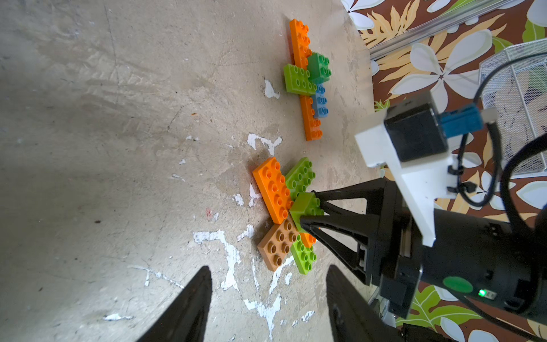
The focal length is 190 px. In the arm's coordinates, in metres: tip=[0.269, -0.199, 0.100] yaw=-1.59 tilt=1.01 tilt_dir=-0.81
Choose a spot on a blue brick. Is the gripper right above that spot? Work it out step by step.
Blue brick: at (320, 100)
Where the gripper would land: (187, 249)
Offset right in the image ≈ 0.183 m
Offset up in the image ≈ 0.182 m
Image right, in the arm's axes = (cos(yaw), sin(yaw)) = (cos(-1.59), sin(-1.59)) = (-0.019, -1.000)
Image up, in the arm's axes = (-sin(yaw), cos(yaw)) = (1.000, -0.019)
Move = offset right * image right + offset up * image up = 0.183 * (-0.019, -1.000) + 0.182 * (1.000, -0.019) = (0.179, -0.186) m
Target = tip + move = (0.269, -0.199) + (0.179, -0.186) = (0.448, -0.385) m
Length of the move = sqrt(0.179^2 + (-0.186)^2) = 0.258 m
Lined up (within 0.02 m)? 0.258 >= 0.02, so no
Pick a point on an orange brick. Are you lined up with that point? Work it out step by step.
Orange brick: at (270, 179)
Where the gripper would land: (187, 249)
Offset right in the image ≈ 0.076 m
Offset up in the image ≈ 0.056 m
Image right, in the arm's axes = (cos(yaw), sin(yaw)) = (cos(-1.59), sin(-1.59)) = (-0.019, -1.000)
Image up, in the arm's axes = (-sin(yaw), cos(yaw)) = (1.000, -0.019)
Move = offset right * image right + offset up * image up = 0.076 * (-0.019, -1.000) + 0.056 * (1.000, -0.019) = (0.055, -0.077) m
Target = tip + move = (0.269, -0.199) + (0.055, -0.077) = (0.324, -0.276) m
Length of the move = sqrt(0.055^2 + (-0.077)^2) = 0.095 m
Lined up (within 0.02 m)? 0.095 >= 0.02, so no
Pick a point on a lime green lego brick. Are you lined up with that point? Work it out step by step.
Lime green lego brick: at (299, 86)
Where the gripper would land: (187, 249)
Offset right in the image ≈ 0.123 m
Offset up in the image ≈ 0.177 m
Image right, in the arm's axes = (cos(yaw), sin(yaw)) = (cos(-1.59), sin(-1.59)) = (-0.019, -1.000)
Image up, in the arm's axes = (-sin(yaw), cos(yaw)) = (1.000, -0.019)
Move = offset right * image right + offset up * image up = 0.123 * (-0.019, -1.000) + 0.177 * (1.000, -0.019) = (0.175, -0.126) m
Target = tip + move = (0.269, -0.199) + (0.175, -0.126) = (0.444, -0.325) m
Length of the move = sqrt(0.175^2 + (-0.126)^2) = 0.216 m
Lined up (within 0.02 m)? 0.216 >= 0.02, so no
